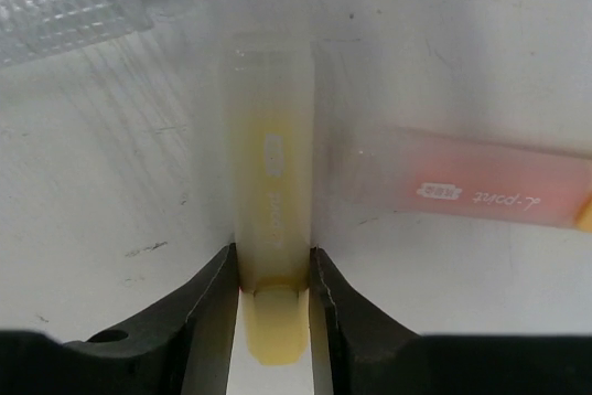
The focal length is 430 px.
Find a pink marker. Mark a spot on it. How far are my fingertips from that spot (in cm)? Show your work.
Where the fingertips would meet: pixel (273, 252), depth ≈ 14.9 cm
Pink marker: pixel (469, 192), depth ≈ 13.1 cm
Forward = object depth − fingertip depth = 13.1 − 14.9 = -1.8 cm
Right of the fingertips ≈ 6.0 cm
Down from the fingertips ≈ -2.0 cm
Distance = √(forward² + right² + down²) = √((-1.8)² + 6.0² + (-2.0)²) = 6.6 cm
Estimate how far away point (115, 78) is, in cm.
10.8
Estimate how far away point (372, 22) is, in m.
0.105
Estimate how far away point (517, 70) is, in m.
0.114
